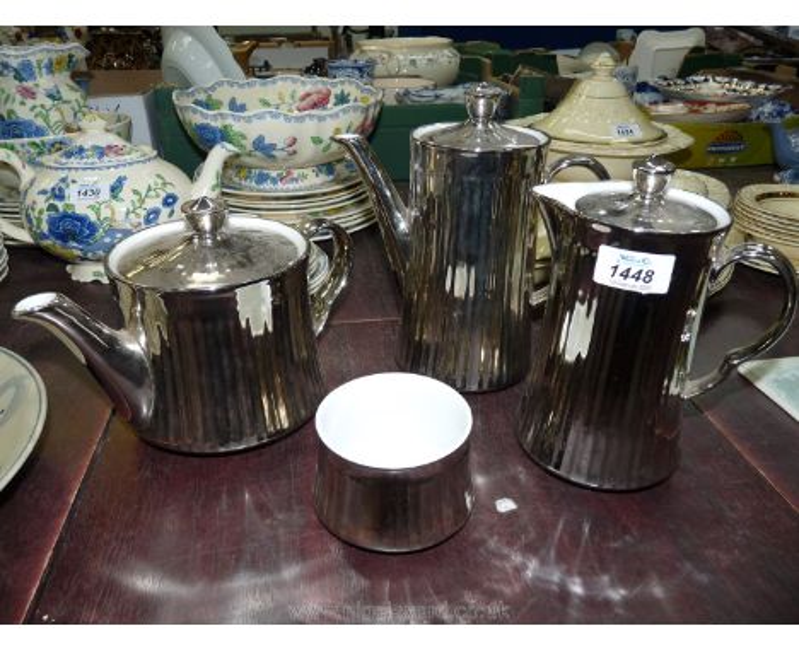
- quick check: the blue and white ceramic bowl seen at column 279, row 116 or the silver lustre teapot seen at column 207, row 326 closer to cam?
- the silver lustre teapot
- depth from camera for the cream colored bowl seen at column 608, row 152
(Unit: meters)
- about 1.166 m
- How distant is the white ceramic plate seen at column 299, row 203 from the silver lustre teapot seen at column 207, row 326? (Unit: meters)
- about 0.411 m
